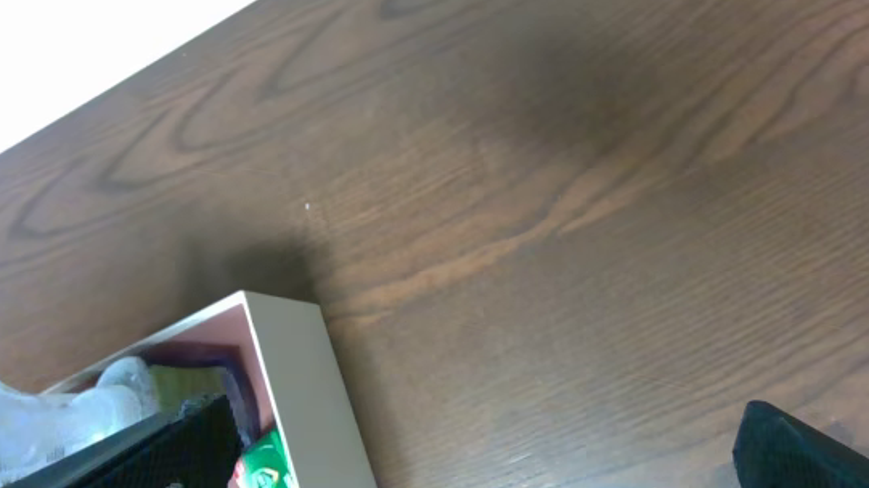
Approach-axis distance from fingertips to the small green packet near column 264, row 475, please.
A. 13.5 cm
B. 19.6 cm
B.
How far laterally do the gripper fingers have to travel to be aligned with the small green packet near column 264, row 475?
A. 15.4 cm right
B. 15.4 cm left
B.
